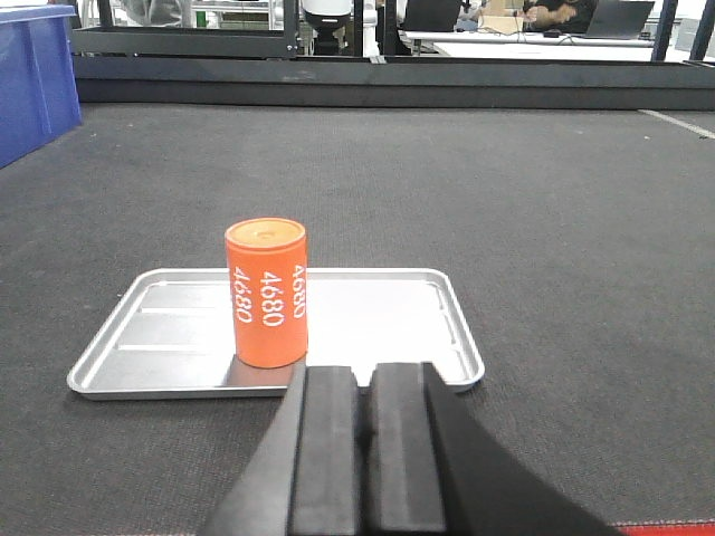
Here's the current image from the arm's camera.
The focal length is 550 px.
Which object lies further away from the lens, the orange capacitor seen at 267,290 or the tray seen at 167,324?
tray
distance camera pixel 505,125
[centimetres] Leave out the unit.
89.9
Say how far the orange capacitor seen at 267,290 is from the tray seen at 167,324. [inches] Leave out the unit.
4.1
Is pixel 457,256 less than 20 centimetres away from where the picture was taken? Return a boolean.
false
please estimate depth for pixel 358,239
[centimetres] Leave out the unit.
50.3
